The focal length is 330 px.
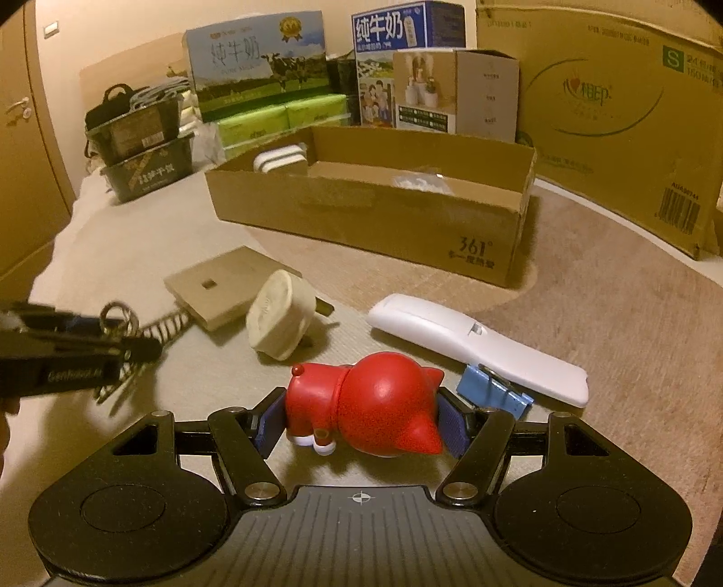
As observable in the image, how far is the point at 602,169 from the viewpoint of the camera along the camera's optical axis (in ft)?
1.090

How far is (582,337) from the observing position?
0.202 metres

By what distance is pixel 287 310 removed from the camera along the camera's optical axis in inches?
7.25

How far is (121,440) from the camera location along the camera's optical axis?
0.215 feet

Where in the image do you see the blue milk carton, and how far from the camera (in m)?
[383,28], 0.445 m

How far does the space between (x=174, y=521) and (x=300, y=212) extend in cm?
28.8

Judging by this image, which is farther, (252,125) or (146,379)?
(252,125)

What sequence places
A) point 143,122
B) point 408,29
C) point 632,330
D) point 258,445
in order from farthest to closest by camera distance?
point 143,122
point 408,29
point 632,330
point 258,445

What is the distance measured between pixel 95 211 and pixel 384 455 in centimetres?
72.9

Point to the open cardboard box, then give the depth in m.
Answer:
(474,251), 0.239 m

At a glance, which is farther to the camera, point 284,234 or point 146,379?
point 284,234

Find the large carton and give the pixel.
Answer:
(671, 58)

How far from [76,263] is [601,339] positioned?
604 mm

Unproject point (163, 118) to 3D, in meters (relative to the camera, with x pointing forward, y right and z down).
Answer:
(0.467, -0.365, -0.358)

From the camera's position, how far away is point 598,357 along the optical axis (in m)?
0.188

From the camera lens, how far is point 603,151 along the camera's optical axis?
0.317 meters

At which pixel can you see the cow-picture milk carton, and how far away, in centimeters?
(253, 67), 48.5 centimeters

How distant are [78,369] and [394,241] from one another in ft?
0.786

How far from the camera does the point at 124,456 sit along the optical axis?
5.8 centimetres

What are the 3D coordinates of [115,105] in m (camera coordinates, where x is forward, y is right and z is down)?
(0.984, -1.092, -0.920)

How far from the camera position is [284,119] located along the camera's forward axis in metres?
0.529
